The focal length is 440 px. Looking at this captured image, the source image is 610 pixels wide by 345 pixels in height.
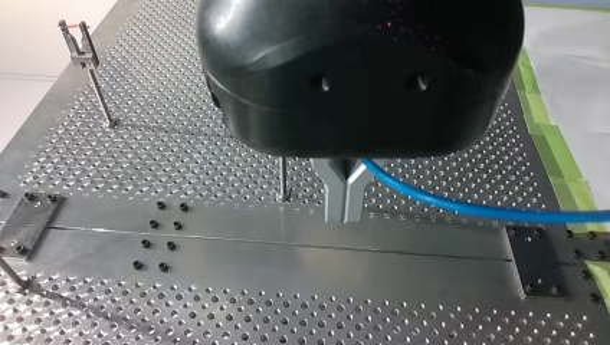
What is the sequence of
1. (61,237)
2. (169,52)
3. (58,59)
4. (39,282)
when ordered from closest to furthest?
(39,282) < (61,237) < (169,52) < (58,59)

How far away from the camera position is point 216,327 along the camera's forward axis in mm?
470

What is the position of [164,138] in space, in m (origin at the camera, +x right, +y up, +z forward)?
(-0.218, 0.066, 0.662)

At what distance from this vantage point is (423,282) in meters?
0.510

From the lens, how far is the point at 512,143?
0.678 metres

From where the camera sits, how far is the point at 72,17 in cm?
164.6

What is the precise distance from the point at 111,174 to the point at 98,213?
6.8cm

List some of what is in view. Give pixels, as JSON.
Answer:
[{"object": "blue cable", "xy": [446, 206]}]

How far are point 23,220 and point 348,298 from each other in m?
0.413

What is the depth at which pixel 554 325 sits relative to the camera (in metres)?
0.480

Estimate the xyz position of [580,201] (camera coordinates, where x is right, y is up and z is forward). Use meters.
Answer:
(0.372, -0.027, 0.602)

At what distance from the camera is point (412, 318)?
0.480 metres

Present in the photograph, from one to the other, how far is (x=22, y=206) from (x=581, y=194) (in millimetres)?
749

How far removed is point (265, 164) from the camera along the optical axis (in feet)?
2.075

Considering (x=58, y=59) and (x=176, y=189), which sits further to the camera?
(x=58, y=59)

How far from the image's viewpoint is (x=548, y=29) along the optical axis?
92.9 cm

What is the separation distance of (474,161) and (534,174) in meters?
0.084

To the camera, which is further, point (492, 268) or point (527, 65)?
point (527, 65)
